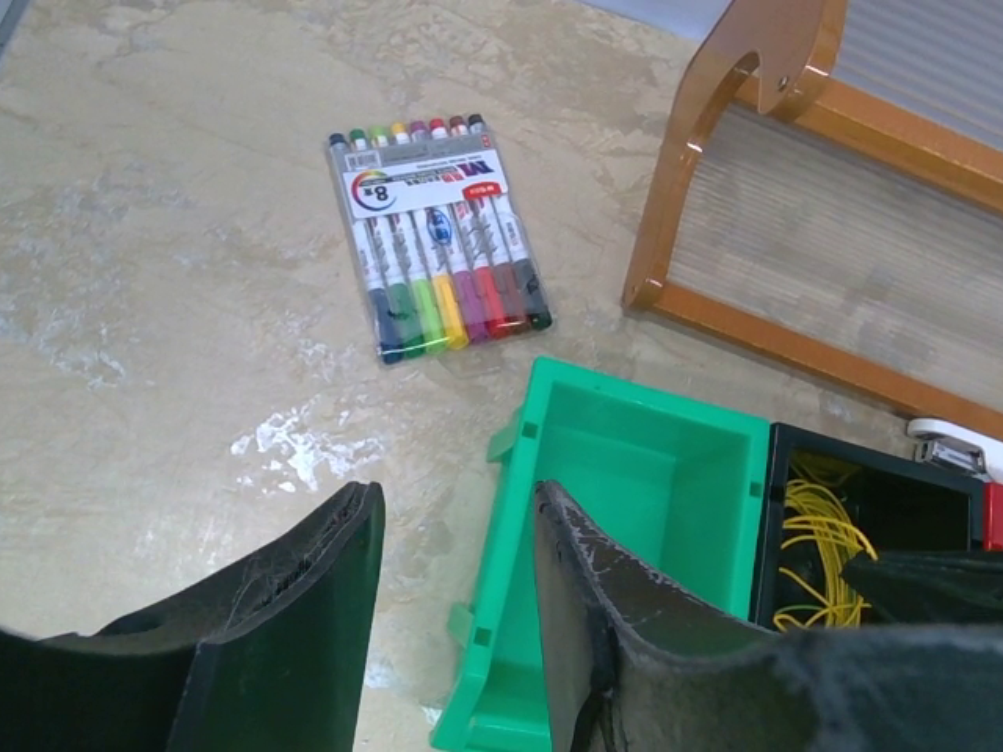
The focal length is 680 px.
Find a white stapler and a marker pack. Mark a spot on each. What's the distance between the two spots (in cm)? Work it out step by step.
White stapler: at (953, 447), depth: about 41.2 cm
Marker pack: at (450, 282), depth: about 38.1 cm
Gap across the image: about 32.3 cm
Depth gap = 41.2 - 38.1 = 3.1 cm
Distance = sqrt(gap across the image^2 + depth gap^2) = sqrt(32.3^2 + 3.1^2) = 32.4 cm
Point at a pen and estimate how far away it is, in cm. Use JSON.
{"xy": [524, 273], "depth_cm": 38.9}
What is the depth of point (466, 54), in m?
0.433
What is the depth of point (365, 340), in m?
0.377
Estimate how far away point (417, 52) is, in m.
0.427
